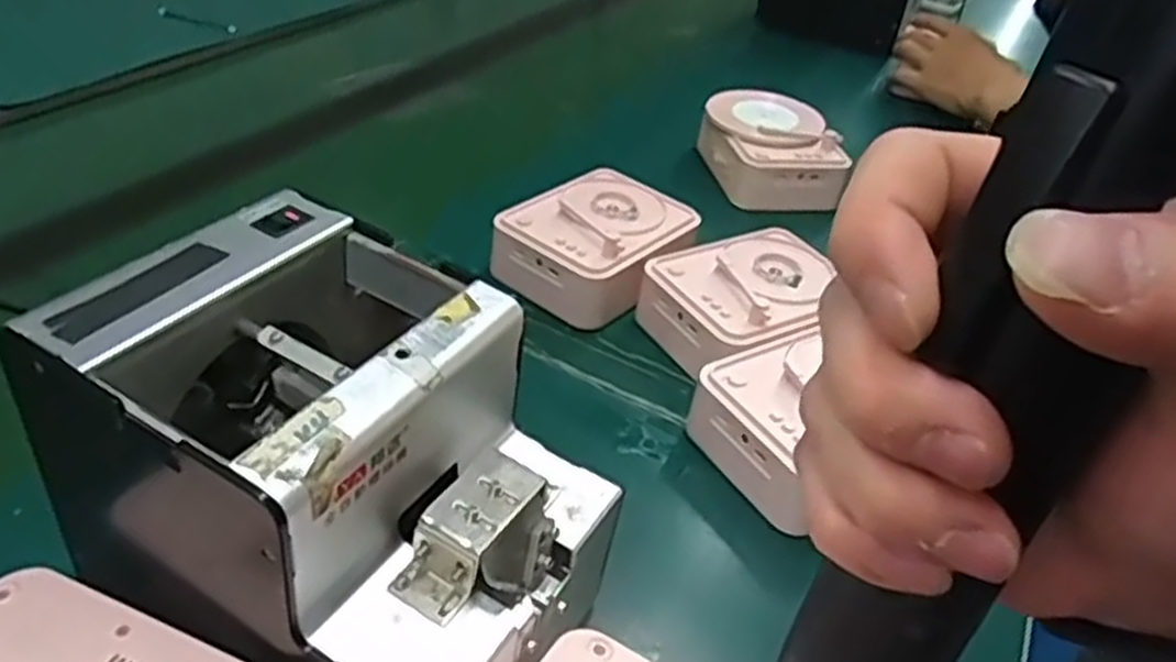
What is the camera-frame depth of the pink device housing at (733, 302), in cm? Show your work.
Edges: (645, 332), (819, 252)
Physical size across the line of sight ≈ 12.4 cm
Apparent size = √((819 - 645)² + (332 - 252)²) = 192 px
Focal length ≈ 860 px
Distance = focal length × physical size / apparent size = 860 × 12.4 / 192 = 55.5 cm
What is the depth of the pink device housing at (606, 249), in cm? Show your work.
Edges: (644, 183), (529, 300)
Physical size across the line of sight ≈ 11.4 cm
Apparent size = √((644 - 529)² + (300 - 183)²) = 164 px
Distance = focal length × physical size / apparent size = 860 × 11.4 / 164 = 59.8 cm
